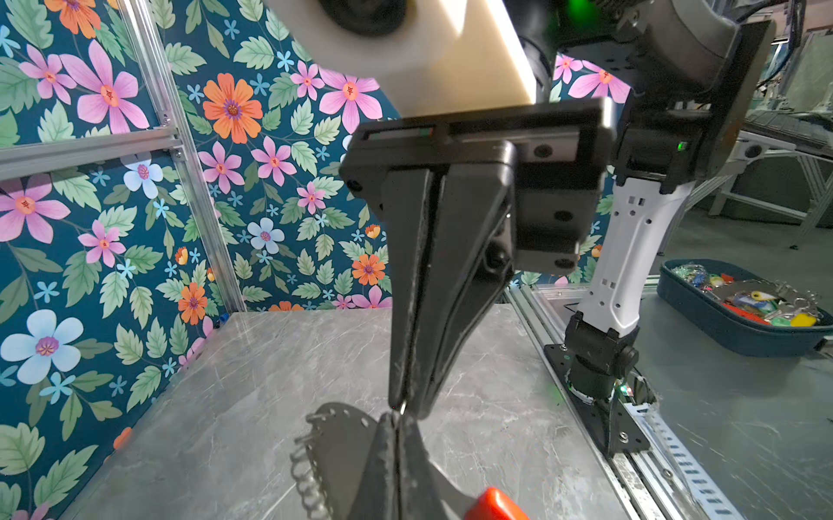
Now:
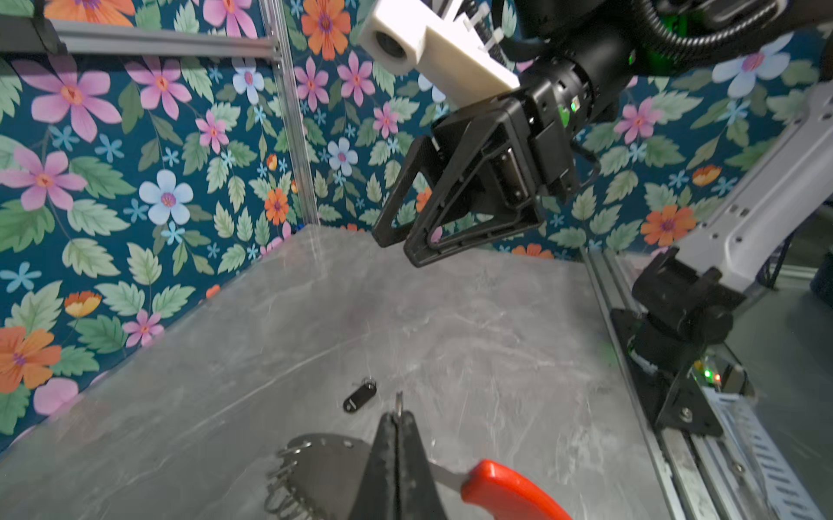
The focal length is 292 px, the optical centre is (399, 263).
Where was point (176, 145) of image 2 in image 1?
[53, 275]
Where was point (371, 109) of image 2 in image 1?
[294, 188]
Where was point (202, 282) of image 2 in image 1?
[106, 432]
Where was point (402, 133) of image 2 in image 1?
[329, 209]
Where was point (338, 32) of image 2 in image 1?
[248, 118]
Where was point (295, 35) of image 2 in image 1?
[196, 120]
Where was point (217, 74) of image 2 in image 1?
[103, 177]
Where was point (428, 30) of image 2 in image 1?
moved
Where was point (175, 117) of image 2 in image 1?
[48, 241]
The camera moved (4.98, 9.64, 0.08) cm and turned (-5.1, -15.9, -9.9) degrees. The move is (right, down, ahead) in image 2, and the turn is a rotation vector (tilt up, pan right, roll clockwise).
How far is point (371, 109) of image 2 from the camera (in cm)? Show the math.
In image 1: (294, 188)
Lens distortion: small, but non-square pixels can throw off triangulation
Depth by eye: about 69.2 cm
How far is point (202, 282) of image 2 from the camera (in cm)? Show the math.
In image 1: (106, 432)
Lens distortion: small, but non-square pixels can throw off triangulation
Depth by eye: about 59.1 cm
